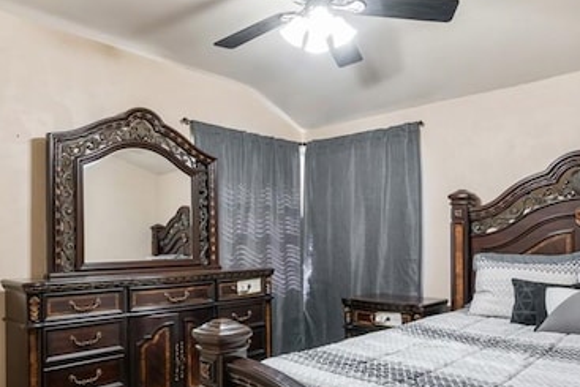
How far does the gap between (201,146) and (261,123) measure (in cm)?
74

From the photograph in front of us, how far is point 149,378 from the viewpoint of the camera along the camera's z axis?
2.96m

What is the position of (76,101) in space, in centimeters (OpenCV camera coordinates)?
(-139, -58, 328)

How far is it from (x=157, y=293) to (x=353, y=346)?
5.06ft

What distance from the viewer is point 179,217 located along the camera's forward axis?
363 cm

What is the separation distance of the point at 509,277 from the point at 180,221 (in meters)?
2.33

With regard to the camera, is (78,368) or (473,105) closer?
(78,368)

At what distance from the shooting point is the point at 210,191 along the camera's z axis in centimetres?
375

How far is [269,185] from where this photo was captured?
14.2ft

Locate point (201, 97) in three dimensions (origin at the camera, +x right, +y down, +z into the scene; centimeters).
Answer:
(-71, -76, 399)

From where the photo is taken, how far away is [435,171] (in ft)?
12.5

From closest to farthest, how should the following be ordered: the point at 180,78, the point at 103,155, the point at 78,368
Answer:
1. the point at 78,368
2. the point at 103,155
3. the point at 180,78

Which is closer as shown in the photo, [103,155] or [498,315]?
[498,315]

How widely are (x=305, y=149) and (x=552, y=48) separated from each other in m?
2.30

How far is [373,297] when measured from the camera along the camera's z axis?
12.1 ft

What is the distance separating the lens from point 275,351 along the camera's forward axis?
164 inches

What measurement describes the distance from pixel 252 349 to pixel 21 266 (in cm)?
166

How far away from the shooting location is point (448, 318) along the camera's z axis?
269 centimetres

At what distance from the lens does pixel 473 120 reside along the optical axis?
143 inches

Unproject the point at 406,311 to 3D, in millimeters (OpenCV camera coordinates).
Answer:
(829, 843, 3255)

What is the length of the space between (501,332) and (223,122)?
2.78 meters

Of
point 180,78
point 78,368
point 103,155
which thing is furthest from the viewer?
point 180,78
